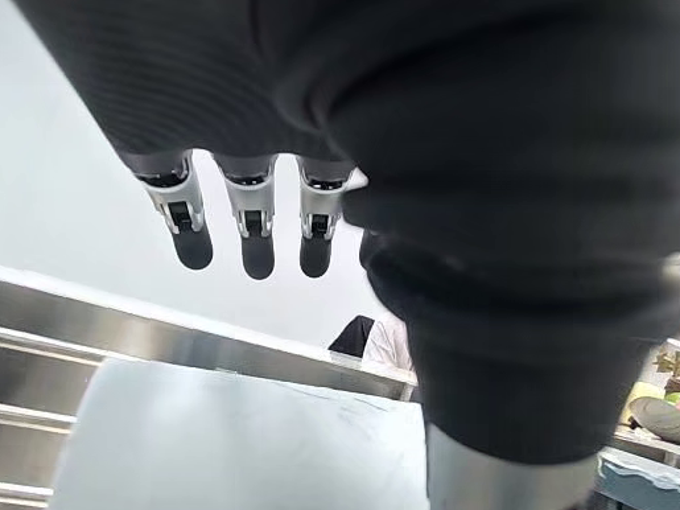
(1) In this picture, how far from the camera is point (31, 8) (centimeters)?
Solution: ~7.4 centimeters
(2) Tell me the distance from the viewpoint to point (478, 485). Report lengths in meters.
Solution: ~0.067 meters
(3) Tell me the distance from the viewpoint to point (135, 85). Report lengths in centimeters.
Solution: ~7.7 centimeters
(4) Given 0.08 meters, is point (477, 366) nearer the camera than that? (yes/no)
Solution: yes
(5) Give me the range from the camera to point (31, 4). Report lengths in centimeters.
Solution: ~7.2 centimeters
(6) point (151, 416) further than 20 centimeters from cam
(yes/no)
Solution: no
